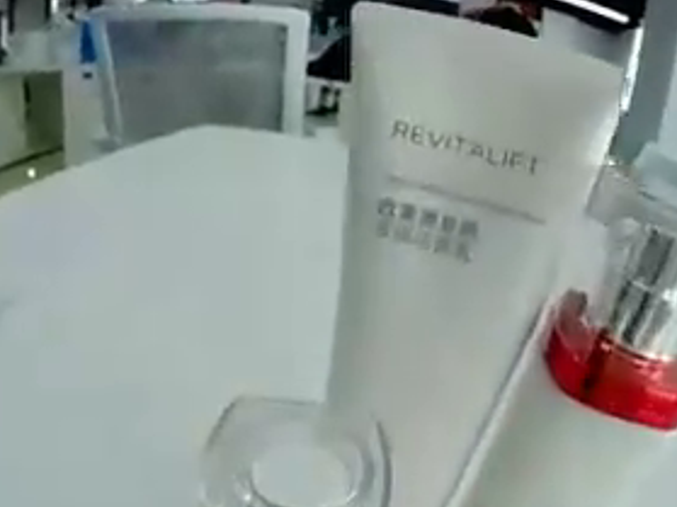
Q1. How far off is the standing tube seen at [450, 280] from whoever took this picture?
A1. 10.9 centimetres from the camera.

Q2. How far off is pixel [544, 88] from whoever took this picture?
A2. 9.7 centimetres from the camera.

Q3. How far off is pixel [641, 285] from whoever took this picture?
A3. 10.0 centimetres from the camera.

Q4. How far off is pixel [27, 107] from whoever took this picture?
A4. 300.6 centimetres from the camera.

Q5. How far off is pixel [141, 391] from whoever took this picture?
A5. 24.6 centimetres from the camera.

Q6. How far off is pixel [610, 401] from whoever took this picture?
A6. 9.9 centimetres from the camera.

